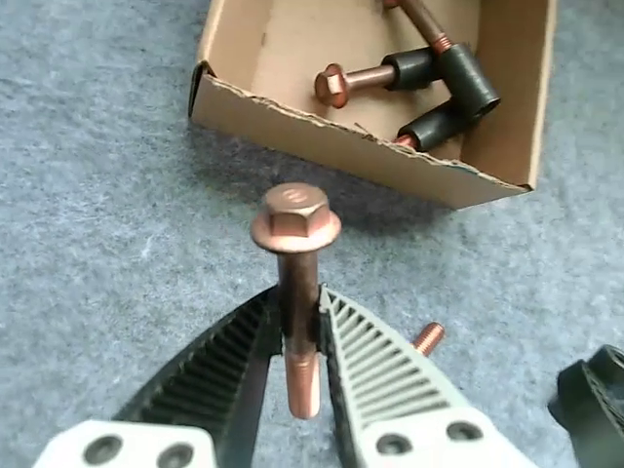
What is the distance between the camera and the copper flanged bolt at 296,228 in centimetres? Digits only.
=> 9.3
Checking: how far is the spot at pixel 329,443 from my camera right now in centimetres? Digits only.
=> 20.1
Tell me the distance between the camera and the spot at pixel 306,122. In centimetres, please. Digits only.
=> 16.7
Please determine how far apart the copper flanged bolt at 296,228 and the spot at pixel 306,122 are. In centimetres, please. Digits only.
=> 8.4
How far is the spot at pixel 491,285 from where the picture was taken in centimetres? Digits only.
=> 24.5
